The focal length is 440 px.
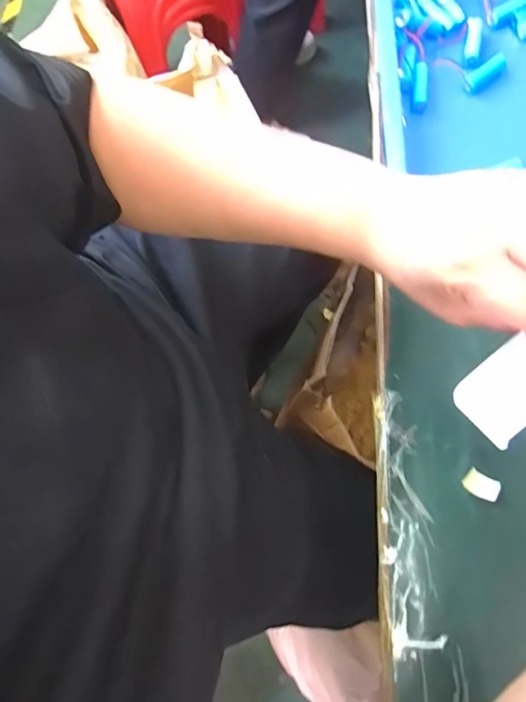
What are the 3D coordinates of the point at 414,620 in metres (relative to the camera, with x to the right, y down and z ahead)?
(0.110, 0.196, 0.320)

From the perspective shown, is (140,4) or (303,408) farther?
(140,4)

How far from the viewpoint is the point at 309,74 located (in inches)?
54.46

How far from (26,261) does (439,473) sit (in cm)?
32.9

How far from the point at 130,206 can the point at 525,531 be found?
0.385 metres

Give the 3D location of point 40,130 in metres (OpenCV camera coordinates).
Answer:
(-0.123, -0.122, 0.243)

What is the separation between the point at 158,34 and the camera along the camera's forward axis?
3.257ft

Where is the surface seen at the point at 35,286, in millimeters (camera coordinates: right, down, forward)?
(-121, -35, 234)

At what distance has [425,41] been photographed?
468 mm

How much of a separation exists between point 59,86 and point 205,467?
277 mm

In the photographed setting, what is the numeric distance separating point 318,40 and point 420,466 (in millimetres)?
1415

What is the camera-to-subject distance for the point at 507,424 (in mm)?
253

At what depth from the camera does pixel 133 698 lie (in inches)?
8.48

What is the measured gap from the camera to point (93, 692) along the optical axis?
20.7 cm

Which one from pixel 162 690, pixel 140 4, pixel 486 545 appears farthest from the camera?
pixel 140 4

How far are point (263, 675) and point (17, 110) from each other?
1085mm

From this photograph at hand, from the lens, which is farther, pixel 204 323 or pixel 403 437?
pixel 204 323

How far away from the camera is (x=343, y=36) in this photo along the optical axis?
4.256 ft

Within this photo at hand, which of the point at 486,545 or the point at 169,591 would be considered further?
the point at 486,545

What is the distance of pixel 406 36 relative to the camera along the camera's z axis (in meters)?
0.449

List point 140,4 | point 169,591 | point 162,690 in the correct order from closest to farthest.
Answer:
1. point 162,690
2. point 169,591
3. point 140,4

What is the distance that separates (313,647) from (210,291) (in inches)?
22.13

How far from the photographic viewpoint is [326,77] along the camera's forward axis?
138.0 centimetres
